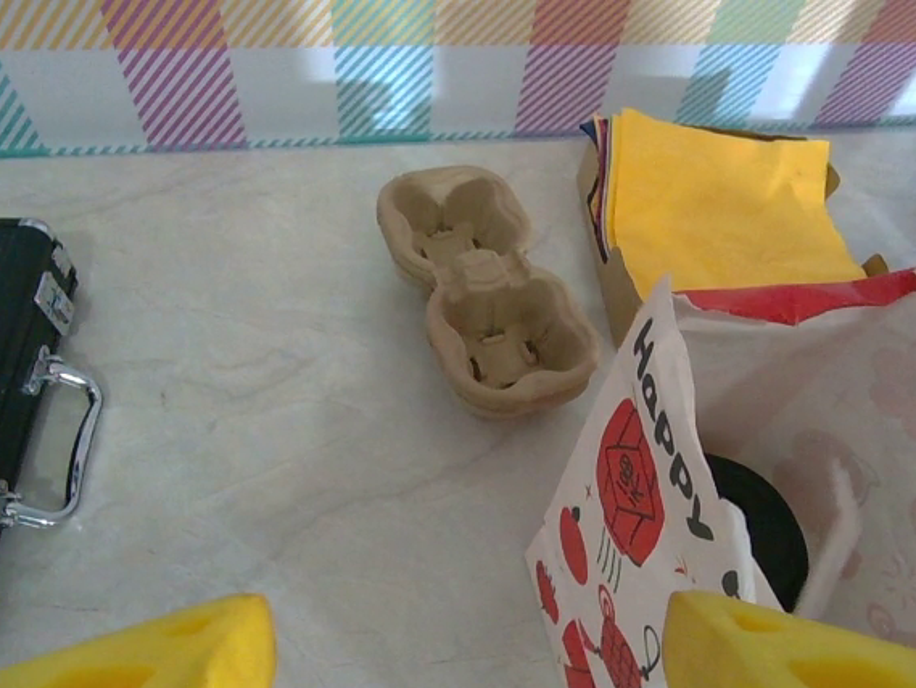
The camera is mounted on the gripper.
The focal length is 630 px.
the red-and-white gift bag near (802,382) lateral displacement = 6 in to the right
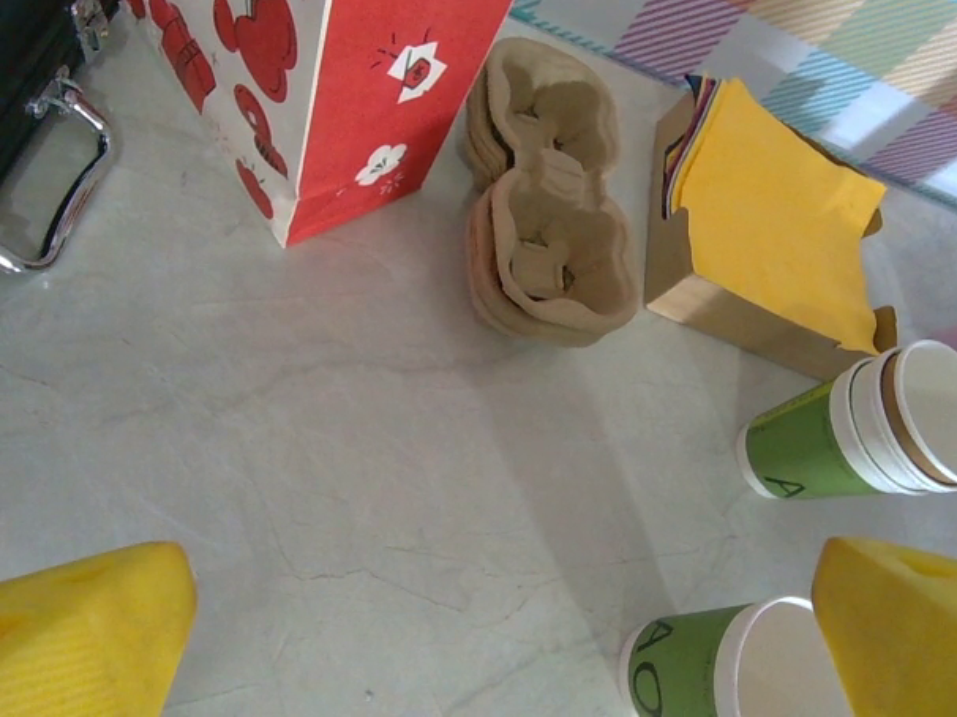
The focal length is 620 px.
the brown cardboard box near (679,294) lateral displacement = 5 in to the right
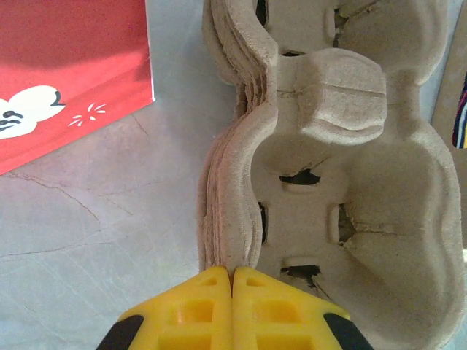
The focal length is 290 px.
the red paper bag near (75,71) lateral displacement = 2 in to the left
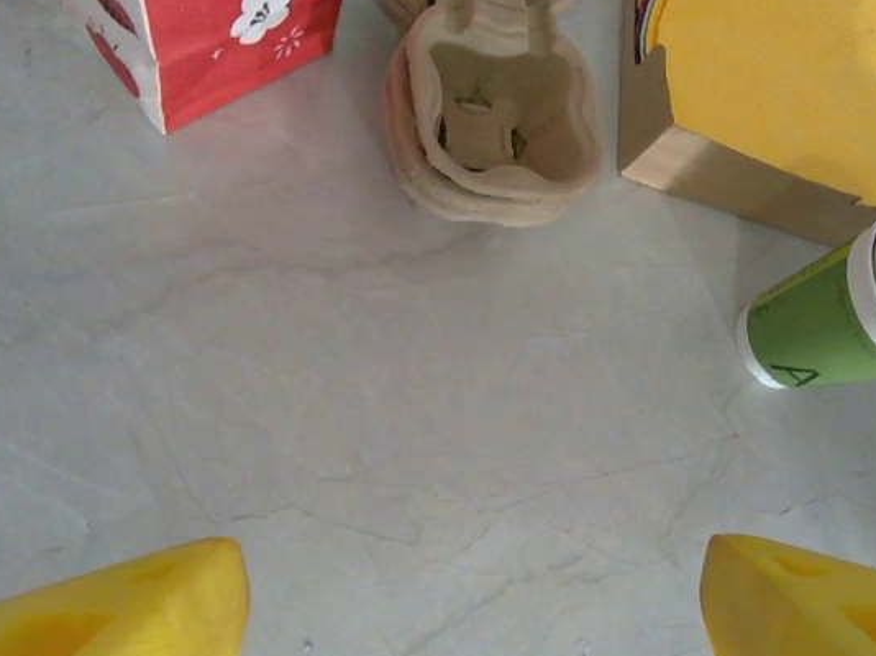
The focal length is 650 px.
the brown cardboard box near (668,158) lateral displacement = 5 in to the right
